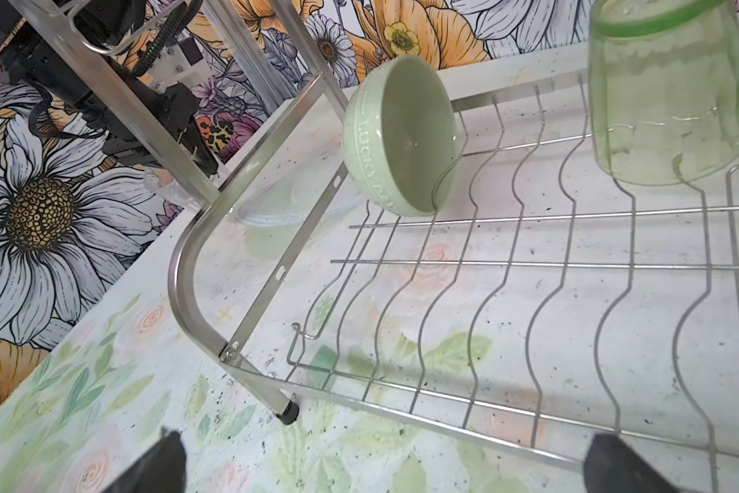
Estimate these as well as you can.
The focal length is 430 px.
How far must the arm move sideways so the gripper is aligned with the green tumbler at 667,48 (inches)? Probably 5.6 in right.
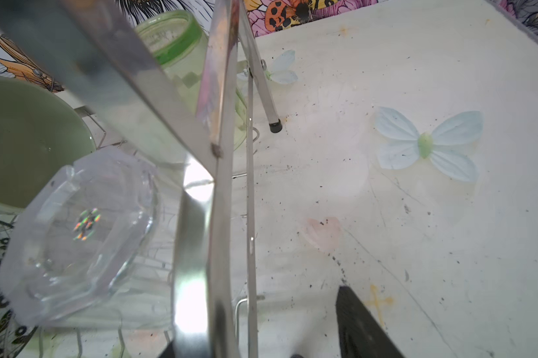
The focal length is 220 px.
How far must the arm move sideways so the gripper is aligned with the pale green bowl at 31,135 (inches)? Probably 10.2 in left.
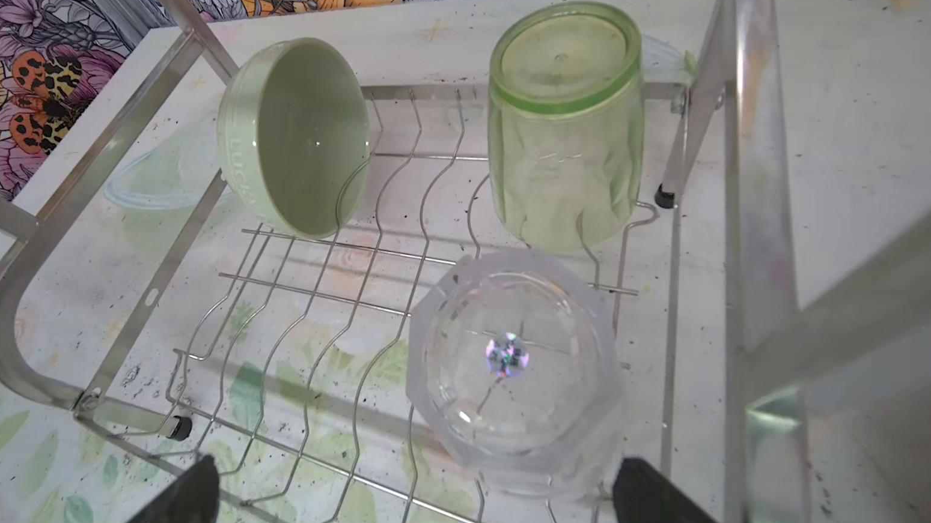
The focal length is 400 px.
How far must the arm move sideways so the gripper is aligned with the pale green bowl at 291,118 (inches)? Probably 3.0 in left.
